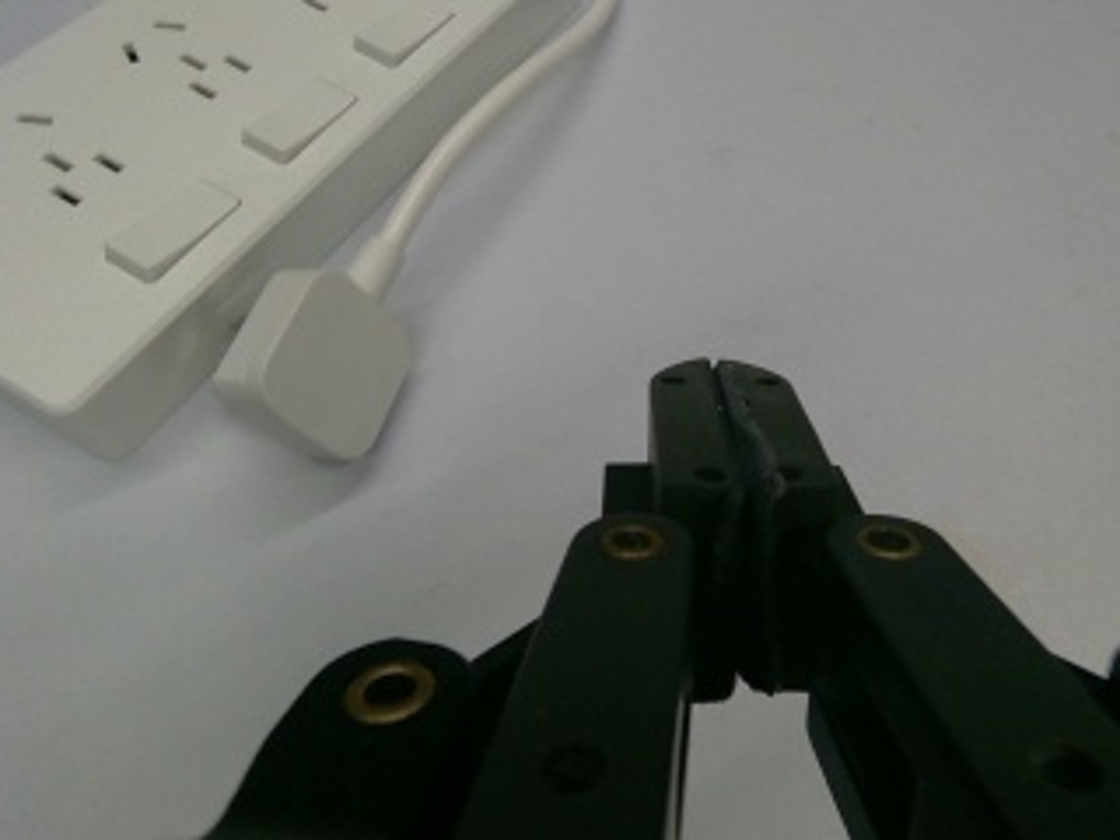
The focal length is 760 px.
Operator: Would the centre of the photo get closer to the power strip if the power strip were nudged slightly rightward?
Robot: Yes
Operator: If the items were listed from top to bottom as they appear in the image, would the plug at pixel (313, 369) come after the power strip?
Robot: Yes
Operator: Ignoring the half of the frame that the plug is in, which half remains to look at, left or right?
Robot: Right
Operator: Moving the plug away from the photo's centre by pulling: which side is the puller on, left or right?
Robot: Left
